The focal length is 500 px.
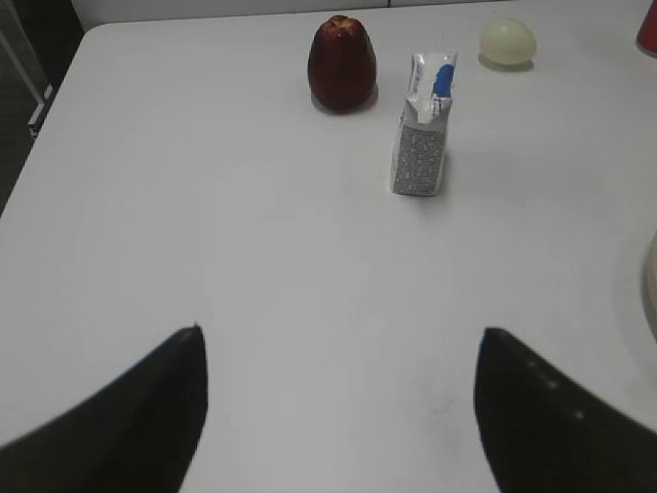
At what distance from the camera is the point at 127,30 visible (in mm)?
619

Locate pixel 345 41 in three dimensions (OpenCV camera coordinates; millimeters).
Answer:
(13, -178, 473)

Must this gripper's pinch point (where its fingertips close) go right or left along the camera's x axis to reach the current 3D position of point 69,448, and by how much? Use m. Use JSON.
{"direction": "left", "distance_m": 0.039}

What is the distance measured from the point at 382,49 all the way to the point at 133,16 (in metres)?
0.315

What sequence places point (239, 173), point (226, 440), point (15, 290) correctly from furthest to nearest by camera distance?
point (239, 173) → point (15, 290) → point (226, 440)

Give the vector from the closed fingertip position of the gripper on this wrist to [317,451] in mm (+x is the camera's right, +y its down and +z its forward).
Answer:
(-11, 103, 193)

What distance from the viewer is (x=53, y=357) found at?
0.351m

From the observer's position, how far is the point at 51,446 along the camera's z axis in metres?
0.072

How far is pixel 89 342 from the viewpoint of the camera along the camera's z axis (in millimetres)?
359

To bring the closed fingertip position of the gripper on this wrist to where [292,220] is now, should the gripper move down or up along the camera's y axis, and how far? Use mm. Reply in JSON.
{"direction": "up", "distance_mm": 43}

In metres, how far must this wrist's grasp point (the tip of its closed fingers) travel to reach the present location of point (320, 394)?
0.229

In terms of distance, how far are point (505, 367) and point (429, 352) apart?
26.3 centimetres

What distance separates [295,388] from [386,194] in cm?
19.4

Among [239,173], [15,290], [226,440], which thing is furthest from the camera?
[239,173]

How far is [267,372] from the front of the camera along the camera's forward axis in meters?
0.346

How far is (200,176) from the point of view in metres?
0.465

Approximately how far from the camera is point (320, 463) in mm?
308

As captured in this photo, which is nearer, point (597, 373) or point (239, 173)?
point (597, 373)

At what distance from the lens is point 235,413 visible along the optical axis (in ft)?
1.077

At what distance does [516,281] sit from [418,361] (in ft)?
0.346

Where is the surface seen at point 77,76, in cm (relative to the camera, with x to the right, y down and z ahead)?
(-27.8, -17.1, 55.8)

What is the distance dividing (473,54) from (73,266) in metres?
0.478

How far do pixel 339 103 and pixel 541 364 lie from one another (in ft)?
1.440

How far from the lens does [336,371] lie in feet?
1.135

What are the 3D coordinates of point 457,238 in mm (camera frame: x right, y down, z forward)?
(105, 5, 419)

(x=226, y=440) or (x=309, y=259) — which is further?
(x=309, y=259)
